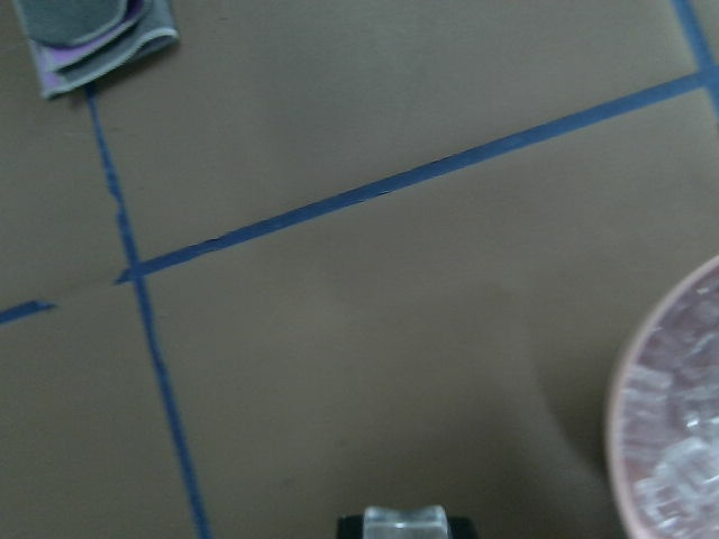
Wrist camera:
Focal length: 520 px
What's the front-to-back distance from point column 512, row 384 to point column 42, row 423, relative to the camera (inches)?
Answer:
I'd say 2.6 in.
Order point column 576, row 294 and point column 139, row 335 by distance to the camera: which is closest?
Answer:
I'd say point column 576, row 294.
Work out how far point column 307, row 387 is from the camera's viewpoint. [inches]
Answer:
Its depth is about 13.8 in.
